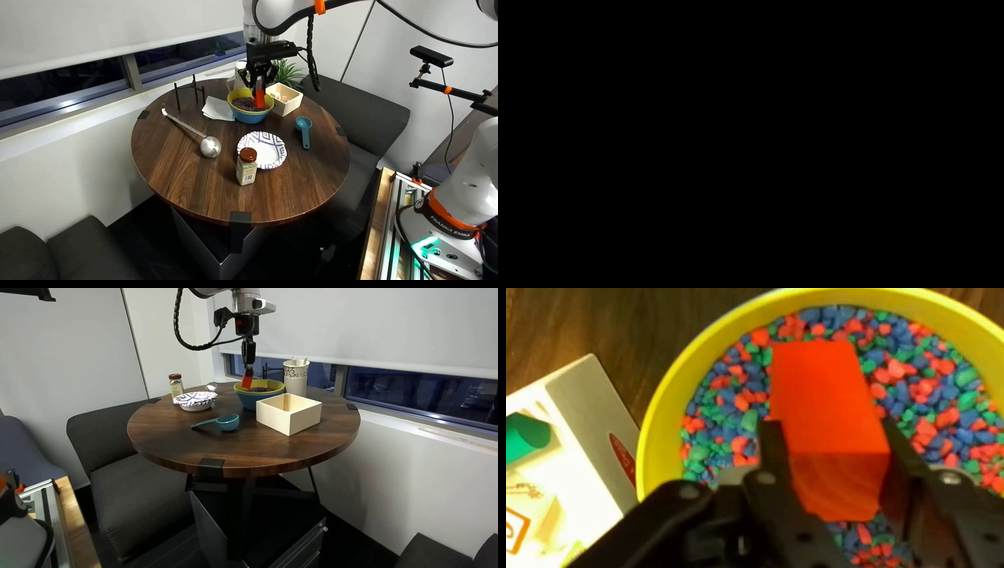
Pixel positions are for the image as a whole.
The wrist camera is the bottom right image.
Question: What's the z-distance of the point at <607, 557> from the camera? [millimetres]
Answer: Approximately 97 mm

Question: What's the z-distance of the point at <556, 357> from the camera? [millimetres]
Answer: Approximately 288 mm

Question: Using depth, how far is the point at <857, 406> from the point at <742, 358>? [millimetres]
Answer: Approximately 71 mm

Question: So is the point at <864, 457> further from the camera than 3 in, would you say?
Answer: Yes

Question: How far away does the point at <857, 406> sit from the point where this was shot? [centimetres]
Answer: Approximately 16.9 cm

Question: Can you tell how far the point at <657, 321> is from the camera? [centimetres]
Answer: Approximately 27.6 cm

